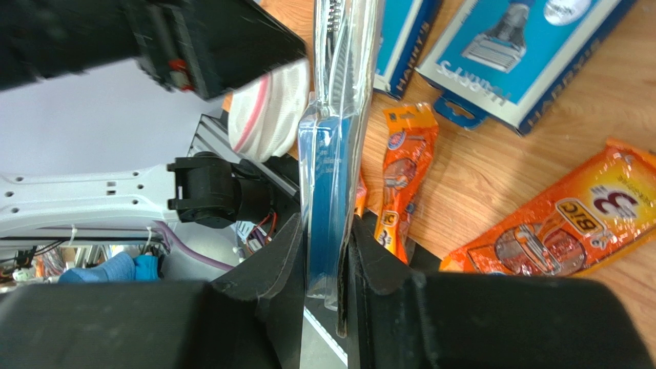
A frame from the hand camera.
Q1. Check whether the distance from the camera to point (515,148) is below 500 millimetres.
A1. Yes.

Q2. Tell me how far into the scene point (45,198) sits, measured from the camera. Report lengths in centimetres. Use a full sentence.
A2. The distance from the camera to point (45,198) is 35 centimetres.

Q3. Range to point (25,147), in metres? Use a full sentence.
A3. From the viewpoint of this photo, point (25,147) is 0.58 metres away.

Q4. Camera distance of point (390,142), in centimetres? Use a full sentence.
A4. The distance from the camera to point (390,142) is 36 centimetres.

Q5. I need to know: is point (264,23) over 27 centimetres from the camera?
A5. No.

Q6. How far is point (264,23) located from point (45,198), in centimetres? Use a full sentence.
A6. Measured in 3D, the distance from point (264,23) to point (45,198) is 32 centimetres.

